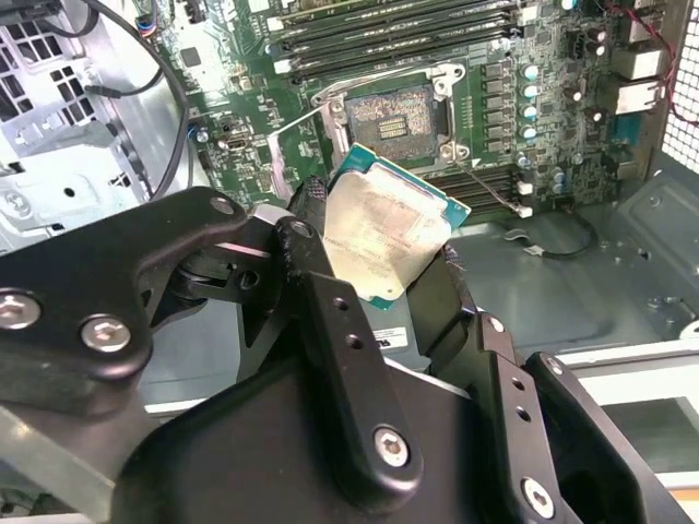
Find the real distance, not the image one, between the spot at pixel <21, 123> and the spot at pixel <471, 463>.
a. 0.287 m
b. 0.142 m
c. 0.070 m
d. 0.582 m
a
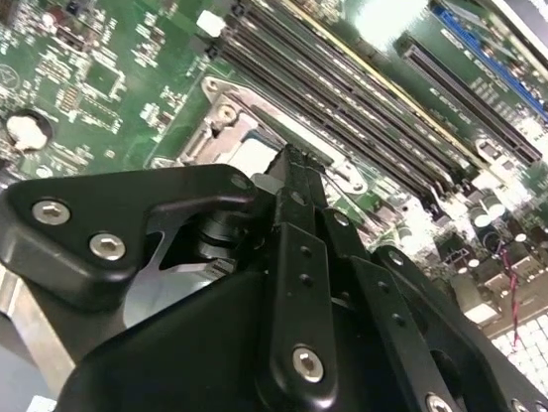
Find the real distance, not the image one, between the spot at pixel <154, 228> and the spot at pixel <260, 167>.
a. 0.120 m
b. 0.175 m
a
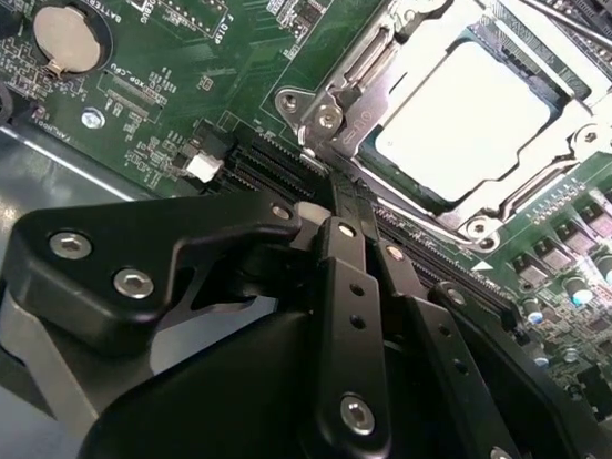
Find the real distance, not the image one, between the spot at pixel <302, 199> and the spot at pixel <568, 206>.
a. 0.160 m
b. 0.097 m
b
